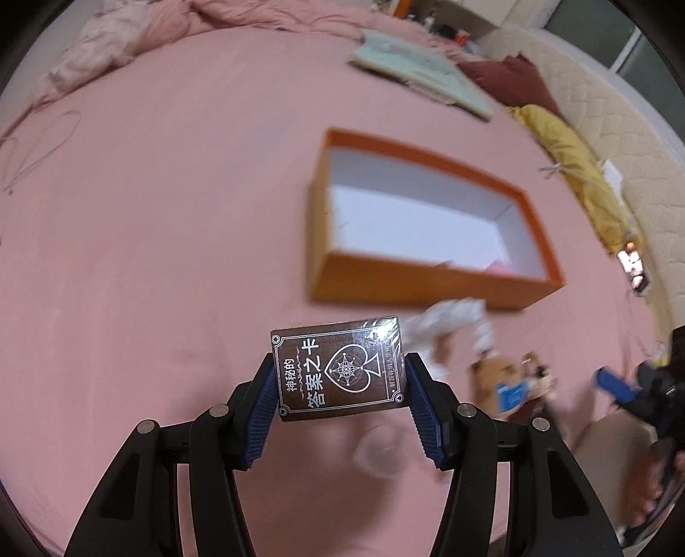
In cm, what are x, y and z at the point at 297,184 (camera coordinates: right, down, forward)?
(-4.2, -10.2, 23.4)

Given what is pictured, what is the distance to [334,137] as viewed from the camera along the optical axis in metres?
0.19

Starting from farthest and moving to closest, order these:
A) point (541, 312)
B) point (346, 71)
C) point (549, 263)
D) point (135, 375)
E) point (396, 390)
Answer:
point (346, 71) > point (541, 312) > point (549, 263) > point (135, 375) > point (396, 390)

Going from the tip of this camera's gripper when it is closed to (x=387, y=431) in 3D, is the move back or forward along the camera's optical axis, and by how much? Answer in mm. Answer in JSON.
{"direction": "forward", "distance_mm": 30}

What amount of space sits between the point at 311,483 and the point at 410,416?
8.2 cm

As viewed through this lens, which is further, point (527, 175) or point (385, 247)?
point (527, 175)

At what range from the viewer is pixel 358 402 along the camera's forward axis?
9.5cm

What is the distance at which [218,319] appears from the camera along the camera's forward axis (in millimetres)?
165

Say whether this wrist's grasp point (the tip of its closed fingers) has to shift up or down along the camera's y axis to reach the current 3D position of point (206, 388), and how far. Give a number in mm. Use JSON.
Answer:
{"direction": "down", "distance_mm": 27}

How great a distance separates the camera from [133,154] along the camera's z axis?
0.20 metres

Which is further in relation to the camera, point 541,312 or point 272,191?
point 541,312

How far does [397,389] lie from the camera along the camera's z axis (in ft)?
0.31

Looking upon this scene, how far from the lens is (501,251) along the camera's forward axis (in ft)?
0.89

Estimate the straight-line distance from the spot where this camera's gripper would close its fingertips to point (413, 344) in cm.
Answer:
6.6

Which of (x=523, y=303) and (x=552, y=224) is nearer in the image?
(x=523, y=303)

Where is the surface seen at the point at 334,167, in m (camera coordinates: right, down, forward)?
(-0.006, -0.106, 0.209)

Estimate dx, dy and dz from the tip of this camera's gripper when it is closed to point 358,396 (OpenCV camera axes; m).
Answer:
(0.007, 0.005, -0.035)

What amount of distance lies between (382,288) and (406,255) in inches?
2.52

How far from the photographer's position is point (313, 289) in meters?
0.18

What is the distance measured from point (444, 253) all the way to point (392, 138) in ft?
0.63

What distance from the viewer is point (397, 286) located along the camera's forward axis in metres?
0.18

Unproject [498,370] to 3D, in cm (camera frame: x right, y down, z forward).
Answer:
(12.8, 6.4, 18.1)

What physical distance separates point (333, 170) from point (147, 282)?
17.8 cm

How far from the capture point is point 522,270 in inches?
9.73

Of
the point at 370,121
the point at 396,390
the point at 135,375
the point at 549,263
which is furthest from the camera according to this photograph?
the point at 370,121

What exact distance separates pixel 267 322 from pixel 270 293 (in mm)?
22

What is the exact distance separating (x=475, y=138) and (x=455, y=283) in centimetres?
40.8
